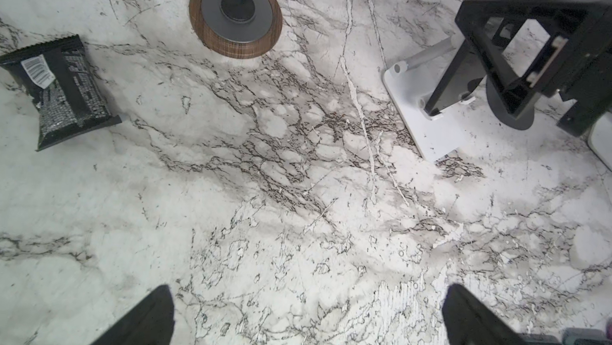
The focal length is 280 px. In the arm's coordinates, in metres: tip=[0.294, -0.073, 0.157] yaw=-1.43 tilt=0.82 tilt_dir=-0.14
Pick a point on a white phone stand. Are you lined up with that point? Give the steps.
White phone stand: at (427, 128)
Where the gripper would land, going straight down: (252, 264)
Gap right in the picture ≈ 0.187 m
Gap up in the picture ≈ 0.131 m
Picture right, in the arm's axes = (cos(yaw), sin(yaw)) = (cos(-1.43), sin(-1.43)) = (0.140, -0.990)
Picture up, in the arm's axes = (-sin(yaw), cos(yaw)) = (0.990, 0.140)
Move = gap right * picture right + gap up * picture up = 0.187 * (0.140, -0.990) + 0.131 * (0.990, 0.140) = (0.156, -0.167) m
New position = tip + move = (0.294, -0.073) + (0.156, -0.167) = (0.450, -0.240) m
Distance to move = sqrt(0.156^2 + (-0.167)^2) = 0.229 m
Lined up (within 0.02 m)? 0.229 >= 0.02, so no
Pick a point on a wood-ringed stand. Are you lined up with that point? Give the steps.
Wood-ringed stand: at (236, 17)
Where the gripper would land, going straight down: (252, 264)
Gap right in the picture ≈ -0.030 m
Gap up in the picture ≈ 0.216 m
Picture right, in the arm's axes = (cos(yaw), sin(yaw)) = (cos(-1.43), sin(-1.43)) = (0.140, -0.990)
Picture up, in the arm's axes = (-sin(yaw), cos(yaw)) = (0.990, 0.140)
Move = gap right * picture right + gap up * picture up = -0.030 * (0.140, -0.990) + 0.216 * (0.990, 0.140) = (0.210, 0.060) m
New position = tip + move = (0.294, -0.073) + (0.210, 0.060) = (0.504, -0.013) m
Distance to move = sqrt(0.210^2 + 0.060^2) = 0.218 m
Lined up (within 0.02 m)? 0.218 >= 0.02, so no
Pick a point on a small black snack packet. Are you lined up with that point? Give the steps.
Small black snack packet: at (58, 90)
Where the gripper would land, going straight down: (252, 264)
Gap right in the picture ≈ -0.152 m
Gap up in the picture ≈ 0.117 m
Picture right, in the arm's axes = (cos(yaw), sin(yaw)) = (cos(-1.43), sin(-1.43)) = (0.140, -0.990)
Picture up, in the arm's axes = (-sin(yaw), cos(yaw)) = (0.990, 0.140)
Move = gap right * picture right + gap up * picture up = -0.152 * (0.140, -0.990) + 0.117 * (0.990, 0.140) = (0.095, 0.167) m
New position = tip + move = (0.294, -0.073) + (0.095, 0.167) = (0.389, 0.094) m
Distance to move = sqrt(0.095^2 + 0.167^2) = 0.192 m
Lined up (within 0.02 m)? 0.192 >= 0.02, so no
